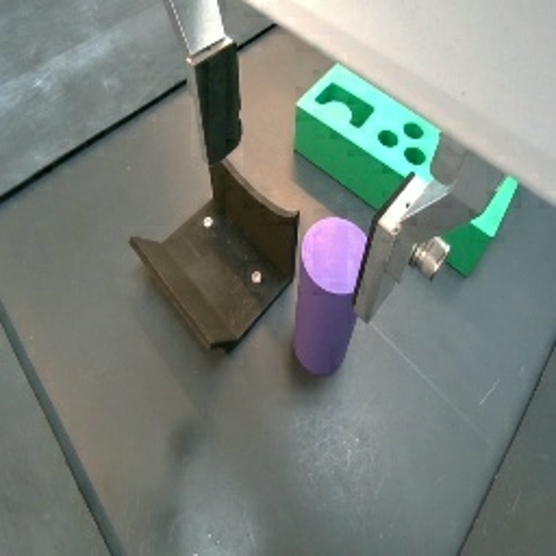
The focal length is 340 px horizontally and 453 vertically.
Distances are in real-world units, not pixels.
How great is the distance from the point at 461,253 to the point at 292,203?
181 mm

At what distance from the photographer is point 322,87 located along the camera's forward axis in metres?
0.403

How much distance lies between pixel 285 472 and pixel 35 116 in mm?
415

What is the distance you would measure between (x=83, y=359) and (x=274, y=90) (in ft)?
1.182

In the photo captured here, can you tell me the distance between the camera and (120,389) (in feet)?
0.969

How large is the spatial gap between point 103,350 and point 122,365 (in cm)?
2.4

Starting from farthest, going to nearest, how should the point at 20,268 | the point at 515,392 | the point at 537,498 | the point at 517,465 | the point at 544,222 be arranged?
the point at 544,222 > the point at 20,268 > the point at 515,392 > the point at 517,465 > the point at 537,498

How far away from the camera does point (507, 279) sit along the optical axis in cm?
34.7

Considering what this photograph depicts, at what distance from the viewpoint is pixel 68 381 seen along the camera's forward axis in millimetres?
298

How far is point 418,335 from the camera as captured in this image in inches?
12.56

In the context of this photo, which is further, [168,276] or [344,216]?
[344,216]

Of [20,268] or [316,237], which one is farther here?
[20,268]

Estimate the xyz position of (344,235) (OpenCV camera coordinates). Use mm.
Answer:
(51, -22, 240)

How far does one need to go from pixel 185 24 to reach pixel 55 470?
251 mm

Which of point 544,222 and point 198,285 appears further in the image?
point 544,222

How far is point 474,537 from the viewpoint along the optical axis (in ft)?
0.788

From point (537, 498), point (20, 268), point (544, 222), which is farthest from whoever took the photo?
point (544, 222)

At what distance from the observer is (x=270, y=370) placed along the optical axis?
0.304 m

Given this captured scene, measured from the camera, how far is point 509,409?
289mm

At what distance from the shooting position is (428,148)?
0.357 meters

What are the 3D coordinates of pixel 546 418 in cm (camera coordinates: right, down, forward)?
(21.8, 8.4, 26.6)

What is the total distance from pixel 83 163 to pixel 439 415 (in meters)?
0.445

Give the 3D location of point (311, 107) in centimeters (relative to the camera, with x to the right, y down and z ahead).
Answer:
(4.6, -14.6, 38.6)
